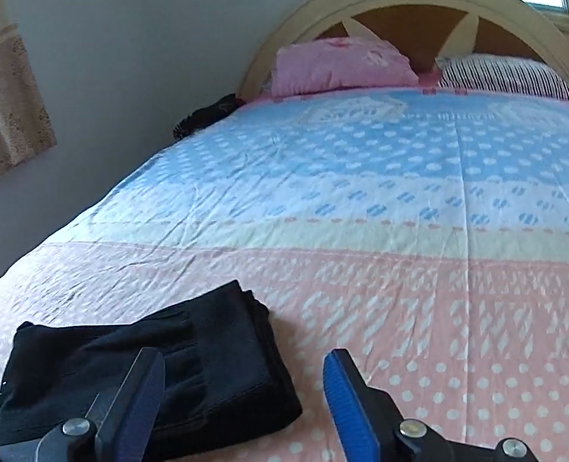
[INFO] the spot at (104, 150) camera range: 1631 mm
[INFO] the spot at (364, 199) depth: 534 mm
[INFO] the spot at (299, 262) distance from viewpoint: 428 mm
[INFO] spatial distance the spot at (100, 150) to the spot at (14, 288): 1303 mm
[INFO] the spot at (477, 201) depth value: 489 mm
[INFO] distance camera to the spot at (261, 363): 257 mm
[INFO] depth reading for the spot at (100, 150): 1607 mm
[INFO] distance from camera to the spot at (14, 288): 490 mm
